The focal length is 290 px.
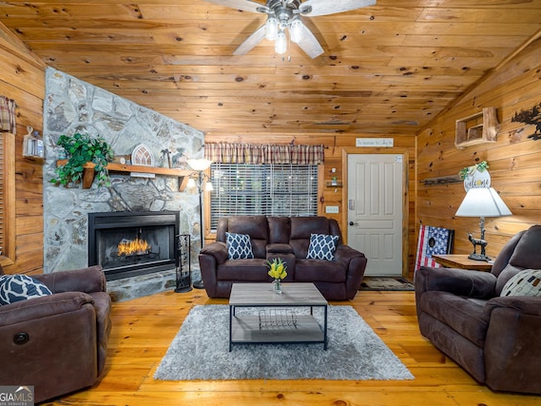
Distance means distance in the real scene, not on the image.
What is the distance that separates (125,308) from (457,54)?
453cm

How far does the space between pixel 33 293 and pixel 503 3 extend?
4166 mm

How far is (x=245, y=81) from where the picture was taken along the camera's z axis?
3.45m

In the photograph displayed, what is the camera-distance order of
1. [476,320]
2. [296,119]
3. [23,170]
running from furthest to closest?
1. [296,119]
2. [23,170]
3. [476,320]

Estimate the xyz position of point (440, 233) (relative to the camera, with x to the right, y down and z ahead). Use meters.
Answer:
(2.35, 0.42, 3.97)

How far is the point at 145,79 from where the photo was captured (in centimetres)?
337

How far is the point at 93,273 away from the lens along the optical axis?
255cm

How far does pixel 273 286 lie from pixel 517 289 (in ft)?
6.23

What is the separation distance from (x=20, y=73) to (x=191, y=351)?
3.01 metres

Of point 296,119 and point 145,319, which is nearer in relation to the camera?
point 145,319

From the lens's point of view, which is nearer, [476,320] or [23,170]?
[476,320]

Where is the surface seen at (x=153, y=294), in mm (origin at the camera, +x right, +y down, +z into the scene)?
(-1528, 1196, 3864)

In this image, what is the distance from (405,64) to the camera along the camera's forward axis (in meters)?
3.11

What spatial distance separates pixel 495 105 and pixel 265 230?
3.18m

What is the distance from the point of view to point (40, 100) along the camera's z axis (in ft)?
10.0

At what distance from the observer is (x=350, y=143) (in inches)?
189

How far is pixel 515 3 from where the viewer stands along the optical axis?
2.38m

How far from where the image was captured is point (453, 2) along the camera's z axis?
7.80 feet

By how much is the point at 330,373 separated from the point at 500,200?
2330 mm

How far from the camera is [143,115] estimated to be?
13.1ft

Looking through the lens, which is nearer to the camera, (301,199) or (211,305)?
(211,305)

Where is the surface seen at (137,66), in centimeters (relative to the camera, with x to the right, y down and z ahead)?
(-142, -146, 316)

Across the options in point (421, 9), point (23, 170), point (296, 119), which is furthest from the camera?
point (296, 119)
